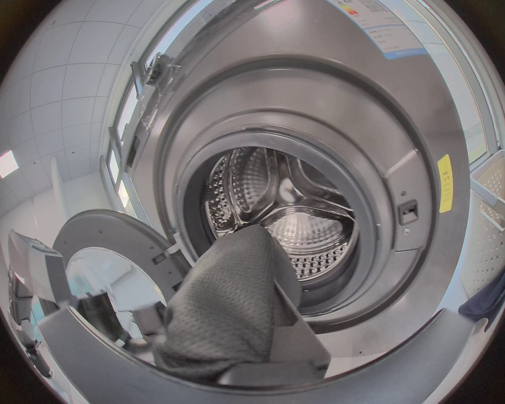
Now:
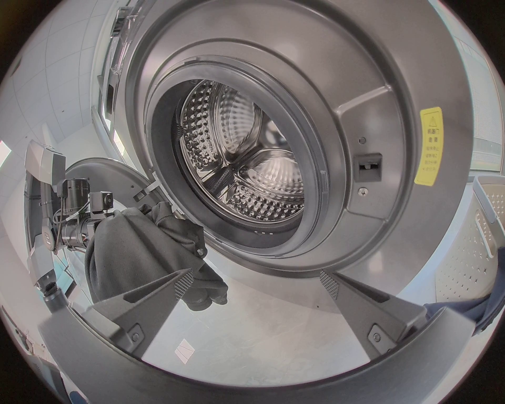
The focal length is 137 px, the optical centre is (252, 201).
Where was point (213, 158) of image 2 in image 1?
[227, 219]
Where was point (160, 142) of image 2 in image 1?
[189, 204]
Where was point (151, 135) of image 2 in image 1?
[183, 196]
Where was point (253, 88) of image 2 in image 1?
[321, 160]
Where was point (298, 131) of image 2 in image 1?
[358, 195]
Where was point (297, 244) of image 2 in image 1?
[350, 294]
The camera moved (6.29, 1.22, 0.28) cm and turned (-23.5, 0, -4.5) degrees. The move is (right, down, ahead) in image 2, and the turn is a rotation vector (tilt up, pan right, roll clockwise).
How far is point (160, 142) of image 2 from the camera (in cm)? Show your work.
Match in image 1: (189, 204)
Lens distortion: too large to triangulate
Estimated depth ~ 22.1 cm
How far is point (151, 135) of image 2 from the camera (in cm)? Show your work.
Match in image 1: (183, 196)
Lens distortion: too large to triangulate
Estimated depth ~ 18.7 cm
